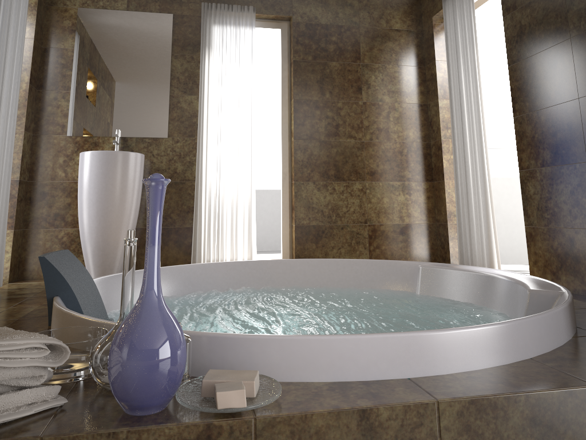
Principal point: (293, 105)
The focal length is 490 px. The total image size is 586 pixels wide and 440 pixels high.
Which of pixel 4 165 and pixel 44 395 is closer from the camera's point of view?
pixel 44 395

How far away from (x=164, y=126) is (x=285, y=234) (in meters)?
1.35

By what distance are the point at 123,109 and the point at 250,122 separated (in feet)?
3.39

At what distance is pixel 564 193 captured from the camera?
2864mm

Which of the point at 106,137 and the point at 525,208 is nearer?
the point at 525,208

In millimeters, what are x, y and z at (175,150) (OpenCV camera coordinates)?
(-958, 360, 4028)

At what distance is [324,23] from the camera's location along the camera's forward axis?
178 inches

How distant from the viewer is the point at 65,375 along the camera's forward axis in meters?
1.01

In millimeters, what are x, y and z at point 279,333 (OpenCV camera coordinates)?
(-42, 716, 1557)

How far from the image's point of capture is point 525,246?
3.97 metres

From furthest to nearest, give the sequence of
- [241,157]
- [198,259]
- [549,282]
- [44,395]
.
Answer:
[241,157] → [198,259] → [549,282] → [44,395]

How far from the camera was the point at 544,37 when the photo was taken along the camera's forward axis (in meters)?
3.07

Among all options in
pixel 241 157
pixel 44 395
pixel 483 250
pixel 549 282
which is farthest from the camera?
pixel 241 157

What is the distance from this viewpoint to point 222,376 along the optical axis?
0.92m

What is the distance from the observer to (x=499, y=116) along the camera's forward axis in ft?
13.9

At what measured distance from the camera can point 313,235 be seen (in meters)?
4.11

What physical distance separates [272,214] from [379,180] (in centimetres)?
265

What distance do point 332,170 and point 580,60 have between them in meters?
2.11

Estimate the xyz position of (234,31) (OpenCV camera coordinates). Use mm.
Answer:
(-506, -646, 4306)

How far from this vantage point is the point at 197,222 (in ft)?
12.8

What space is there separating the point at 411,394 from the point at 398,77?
381 centimetres

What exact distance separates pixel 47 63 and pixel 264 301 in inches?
112

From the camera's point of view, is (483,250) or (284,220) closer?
(483,250)
